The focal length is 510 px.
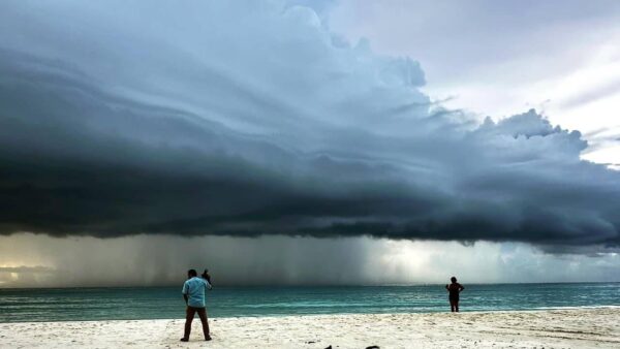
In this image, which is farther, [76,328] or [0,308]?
[0,308]

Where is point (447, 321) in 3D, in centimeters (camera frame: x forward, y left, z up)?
(2338, -635, -678)

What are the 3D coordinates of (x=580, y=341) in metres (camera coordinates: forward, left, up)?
(16.27, -8.66, -5.35)

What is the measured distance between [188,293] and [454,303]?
64.1ft

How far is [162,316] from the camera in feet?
170

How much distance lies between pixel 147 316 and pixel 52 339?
39.2 m

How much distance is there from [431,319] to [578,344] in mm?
9627

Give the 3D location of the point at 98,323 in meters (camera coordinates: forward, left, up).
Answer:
(22.75, 9.47, -6.69)

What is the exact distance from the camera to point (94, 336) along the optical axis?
1780 centimetres

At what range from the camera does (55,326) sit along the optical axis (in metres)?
21.3

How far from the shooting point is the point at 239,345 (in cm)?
1545

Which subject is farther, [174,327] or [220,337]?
[174,327]

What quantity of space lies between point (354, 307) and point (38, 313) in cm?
4204

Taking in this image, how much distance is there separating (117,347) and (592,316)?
23646mm

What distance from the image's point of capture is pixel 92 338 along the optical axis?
56.5ft

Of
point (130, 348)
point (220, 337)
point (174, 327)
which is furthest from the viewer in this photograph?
point (174, 327)

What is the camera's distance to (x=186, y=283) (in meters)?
15.8

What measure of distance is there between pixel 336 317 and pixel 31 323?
573 inches

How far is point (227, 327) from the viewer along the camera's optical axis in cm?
2094

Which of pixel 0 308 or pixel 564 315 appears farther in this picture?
pixel 0 308

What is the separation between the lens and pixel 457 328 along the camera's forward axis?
2009cm

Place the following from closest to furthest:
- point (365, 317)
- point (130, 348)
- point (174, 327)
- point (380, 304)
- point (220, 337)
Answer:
point (130, 348)
point (220, 337)
point (174, 327)
point (365, 317)
point (380, 304)

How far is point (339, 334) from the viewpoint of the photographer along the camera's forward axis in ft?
60.2
